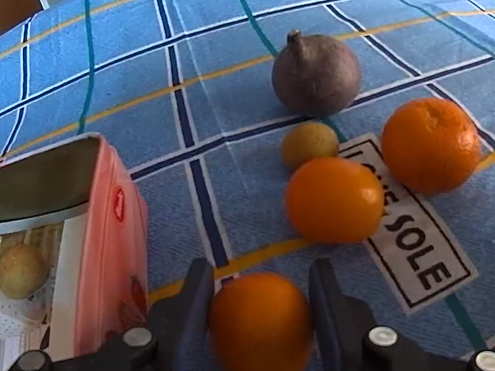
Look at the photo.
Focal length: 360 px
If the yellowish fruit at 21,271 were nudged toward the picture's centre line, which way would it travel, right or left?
right

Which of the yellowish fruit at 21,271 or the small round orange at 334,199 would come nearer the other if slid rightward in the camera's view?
the yellowish fruit

